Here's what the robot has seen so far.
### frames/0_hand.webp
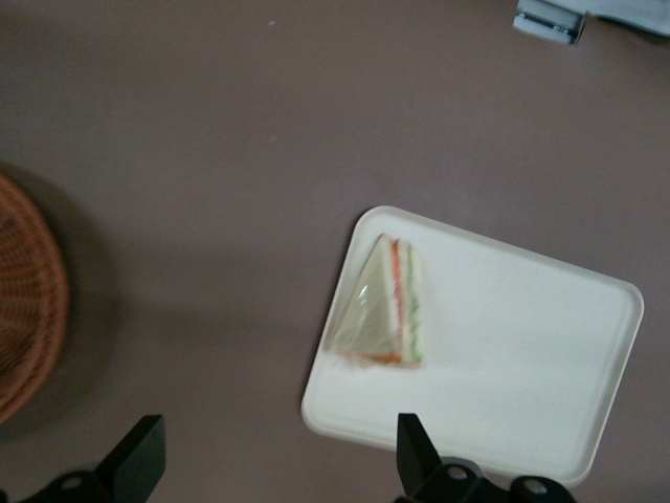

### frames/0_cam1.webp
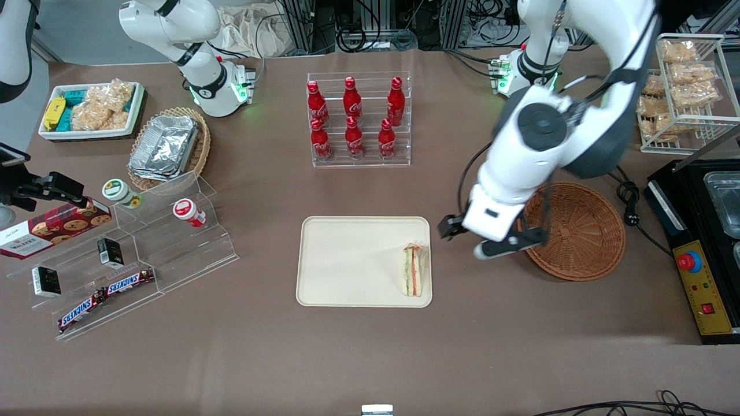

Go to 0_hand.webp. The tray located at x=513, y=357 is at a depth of 49 cm.
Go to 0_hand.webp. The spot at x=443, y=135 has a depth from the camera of 47 cm.
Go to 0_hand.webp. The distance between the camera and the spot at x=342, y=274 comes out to 46 cm.
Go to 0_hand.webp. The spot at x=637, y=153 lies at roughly 50 cm from the camera.
